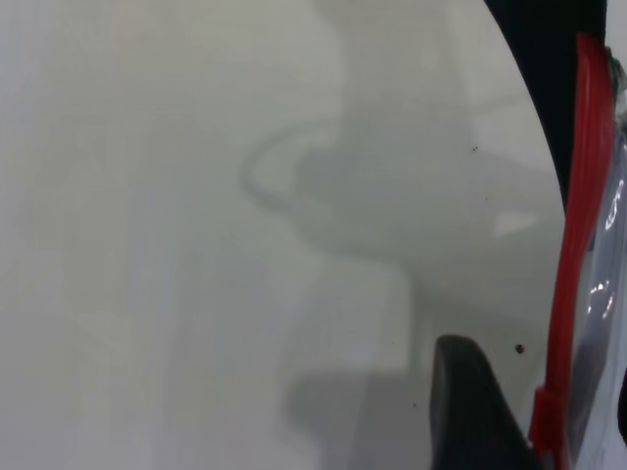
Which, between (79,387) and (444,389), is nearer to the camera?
(444,389)

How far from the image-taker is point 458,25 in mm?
370

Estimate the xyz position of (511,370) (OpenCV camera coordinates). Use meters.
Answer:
(0.097, 0.065, 0.305)

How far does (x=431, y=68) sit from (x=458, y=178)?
0.240 feet

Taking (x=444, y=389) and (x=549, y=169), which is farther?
(x=549, y=169)

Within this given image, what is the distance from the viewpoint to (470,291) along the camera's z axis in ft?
1.05

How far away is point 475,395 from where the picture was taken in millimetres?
101

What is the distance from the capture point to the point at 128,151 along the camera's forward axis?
365 mm

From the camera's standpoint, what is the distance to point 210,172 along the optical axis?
0.36 metres

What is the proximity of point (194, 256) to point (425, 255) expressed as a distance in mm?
130

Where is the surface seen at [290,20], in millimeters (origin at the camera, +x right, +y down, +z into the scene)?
(-19, -141, 382)

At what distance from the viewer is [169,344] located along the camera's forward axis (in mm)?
328

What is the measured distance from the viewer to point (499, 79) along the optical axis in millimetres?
357

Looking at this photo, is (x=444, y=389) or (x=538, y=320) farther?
(x=538, y=320)

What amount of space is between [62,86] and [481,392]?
36.2 cm

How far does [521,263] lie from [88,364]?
24.0 centimetres

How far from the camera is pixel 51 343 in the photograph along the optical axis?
1.095ft

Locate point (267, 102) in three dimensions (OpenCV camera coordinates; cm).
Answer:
(-3.2, -8.5, 36.6)

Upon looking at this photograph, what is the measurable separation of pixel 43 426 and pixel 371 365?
0.18 metres

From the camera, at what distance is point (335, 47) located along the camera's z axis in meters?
0.37

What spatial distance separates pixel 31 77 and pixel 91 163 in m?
0.08
